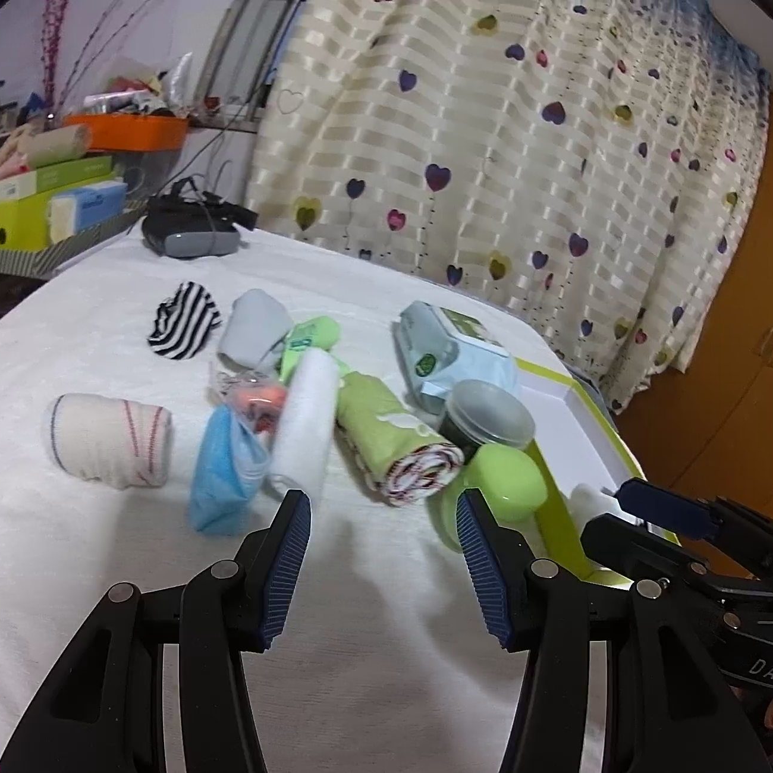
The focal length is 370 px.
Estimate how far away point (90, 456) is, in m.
0.140
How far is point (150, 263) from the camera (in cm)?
37.2
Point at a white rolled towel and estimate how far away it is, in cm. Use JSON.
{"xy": [306, 417], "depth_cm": 19.7}
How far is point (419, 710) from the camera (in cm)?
12.9
